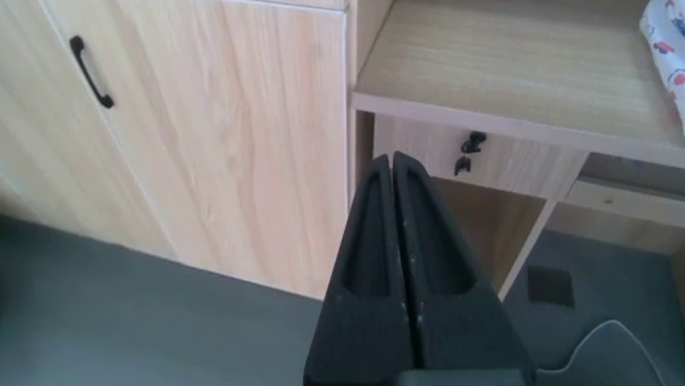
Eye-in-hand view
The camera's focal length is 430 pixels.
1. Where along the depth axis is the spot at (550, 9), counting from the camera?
68.0 cm
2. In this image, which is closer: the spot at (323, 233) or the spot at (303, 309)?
the spot at (323, 233)
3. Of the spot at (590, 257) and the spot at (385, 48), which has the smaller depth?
the spot at (385, 48)
